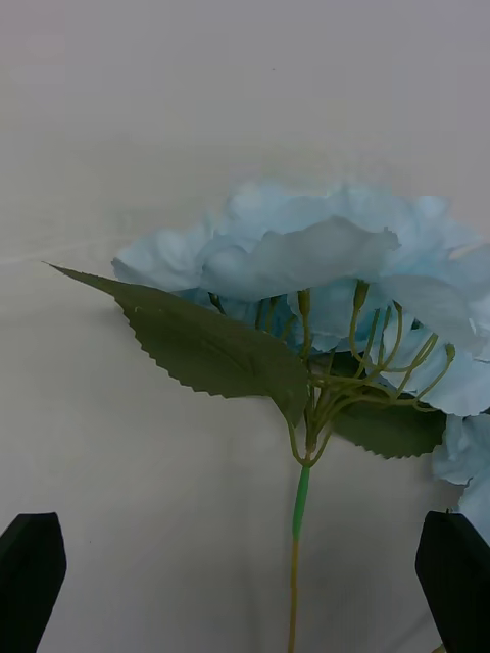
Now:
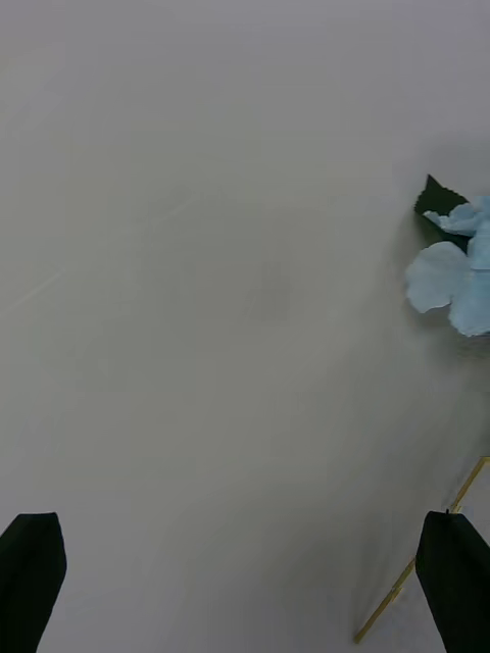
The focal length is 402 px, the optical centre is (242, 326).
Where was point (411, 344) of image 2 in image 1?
[397, 486]
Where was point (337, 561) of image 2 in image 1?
out of view
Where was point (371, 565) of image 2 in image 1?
out of view
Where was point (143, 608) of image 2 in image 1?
out of view
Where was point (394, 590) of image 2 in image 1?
out of view
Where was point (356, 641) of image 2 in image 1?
out of view
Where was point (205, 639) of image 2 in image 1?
out of view
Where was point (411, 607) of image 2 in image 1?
out of view
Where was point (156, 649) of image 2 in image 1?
out of view
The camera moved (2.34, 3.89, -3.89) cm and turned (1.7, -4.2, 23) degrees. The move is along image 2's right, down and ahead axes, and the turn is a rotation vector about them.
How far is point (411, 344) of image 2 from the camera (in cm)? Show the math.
Match in image 1: (397, 486)
Lens distortion: small
With the camera's turn undone = (397, 486) rotated by (-1.7, 4.2, -23) degrees = (489, 423)
Parallax in y = 423 - 344 = 79 px
Pixels from centre = 423 - 326 = 97 px
Depth = (focal length · move down - pixels from centre · move ahead) / parallax = (402 · 3.89 - 97 · (-3.89)) / 79 = (1563.78 - (-377.33)) / 79 = 1941.11 / 79 = 24.6 cm
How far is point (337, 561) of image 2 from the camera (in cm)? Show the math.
Match in image 1: out of view, so can't triangulate
Depth by eye ≈ 22.7 cm
